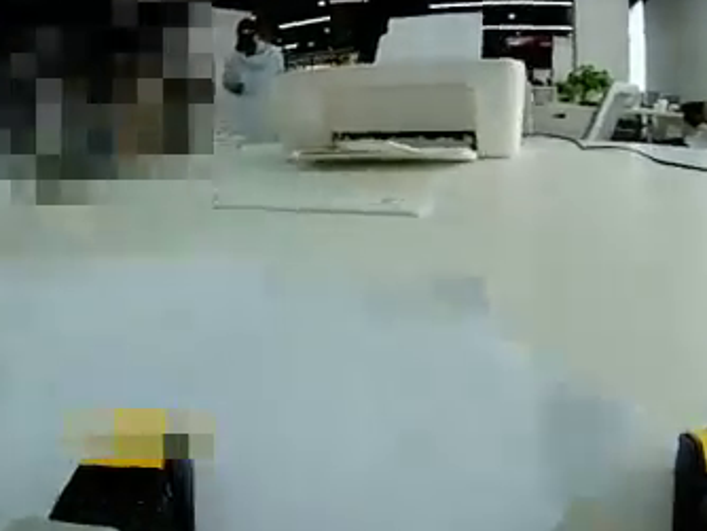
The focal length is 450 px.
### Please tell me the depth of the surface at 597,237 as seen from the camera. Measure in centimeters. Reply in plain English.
The camera is separated from the surface at 597,237 by 27.6 cm.

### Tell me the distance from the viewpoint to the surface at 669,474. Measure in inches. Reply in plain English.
From where the picture was taken, the surface at 669,474 is about 3.7 in away.

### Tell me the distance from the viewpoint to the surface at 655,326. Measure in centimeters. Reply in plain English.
The surface at 655,326 appears at a camera distance of 16.5 cm.

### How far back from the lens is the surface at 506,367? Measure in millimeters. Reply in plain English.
The surface at 506,367 is at a depth of 160 mm.

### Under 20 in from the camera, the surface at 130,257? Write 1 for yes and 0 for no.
1

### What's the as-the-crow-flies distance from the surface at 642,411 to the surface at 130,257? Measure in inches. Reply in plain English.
The surface at 130,257 lies at a distance from the surface at 642,411 of about 14.0 in.

